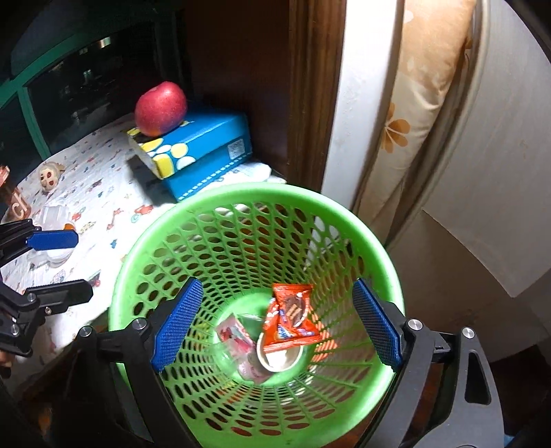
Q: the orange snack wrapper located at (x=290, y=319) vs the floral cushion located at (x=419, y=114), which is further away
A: floral cushion
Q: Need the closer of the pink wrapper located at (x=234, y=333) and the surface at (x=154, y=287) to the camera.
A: surface at (x=154, y=287)
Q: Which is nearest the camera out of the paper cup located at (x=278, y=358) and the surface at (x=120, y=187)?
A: paper cup located at (x=278, y=358)
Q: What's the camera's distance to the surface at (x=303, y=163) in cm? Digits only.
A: 32.1
